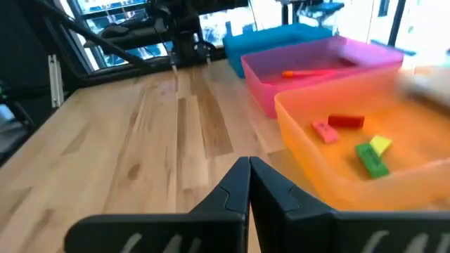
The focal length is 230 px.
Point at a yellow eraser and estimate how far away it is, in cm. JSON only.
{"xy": [380, 143], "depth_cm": 30.5}
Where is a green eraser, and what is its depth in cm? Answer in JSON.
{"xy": [373, 161], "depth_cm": 27.3}
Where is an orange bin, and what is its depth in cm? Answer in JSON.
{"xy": [405, 119], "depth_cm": 34.9}
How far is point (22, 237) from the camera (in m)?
0.269
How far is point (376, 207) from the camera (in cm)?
21.9
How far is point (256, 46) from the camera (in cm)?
70.2
